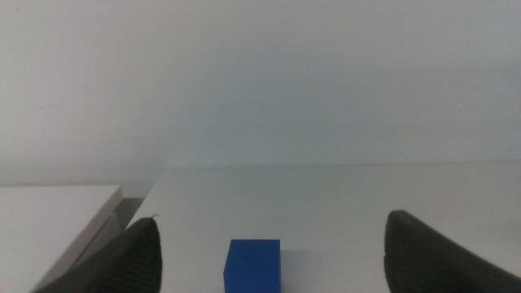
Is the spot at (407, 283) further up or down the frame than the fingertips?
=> down
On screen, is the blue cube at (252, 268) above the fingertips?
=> no
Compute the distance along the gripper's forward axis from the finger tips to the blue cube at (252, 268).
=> 17.8 cm
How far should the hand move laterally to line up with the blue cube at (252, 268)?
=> 1.2 cm left
